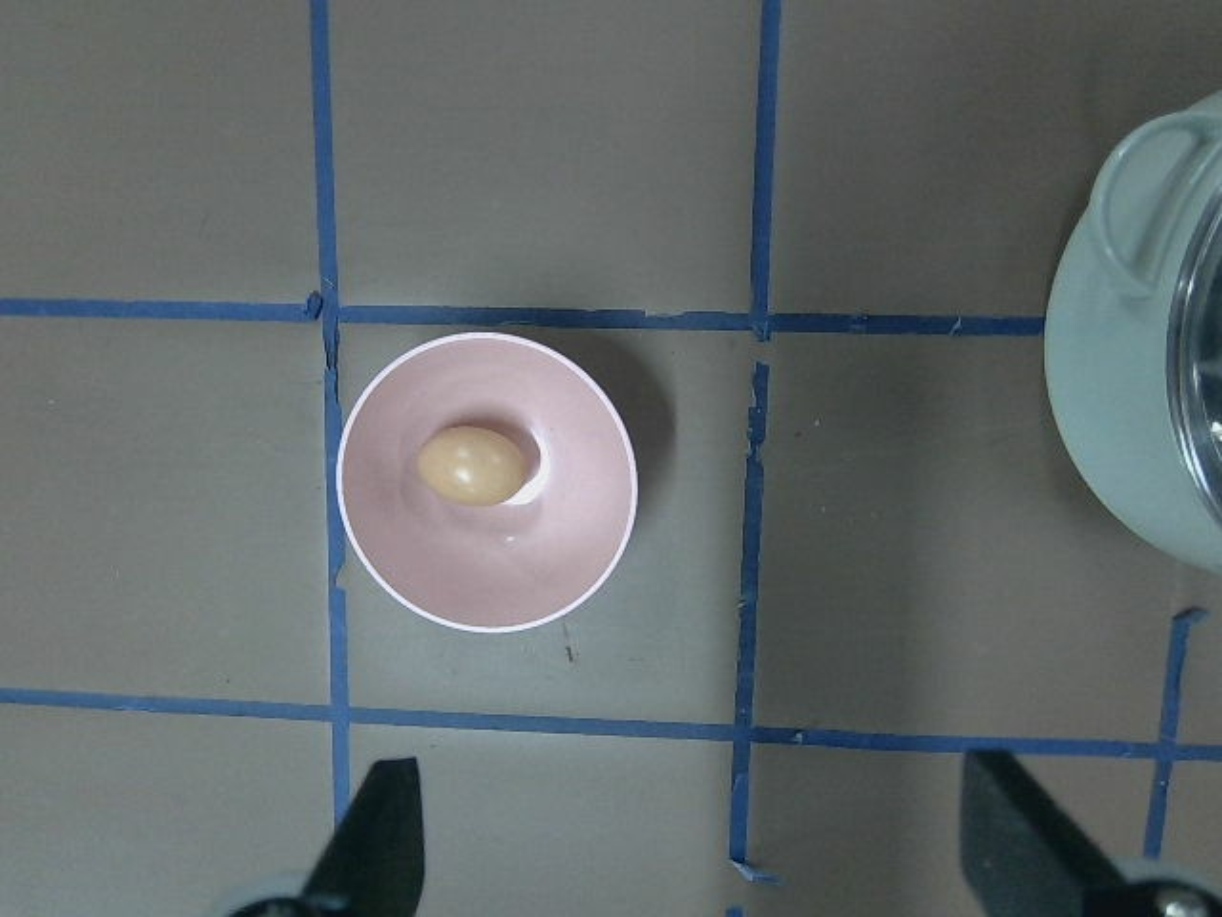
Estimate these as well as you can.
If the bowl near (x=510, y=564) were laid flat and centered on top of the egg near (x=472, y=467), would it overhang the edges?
yes

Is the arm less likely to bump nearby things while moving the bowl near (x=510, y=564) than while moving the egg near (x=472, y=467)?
no

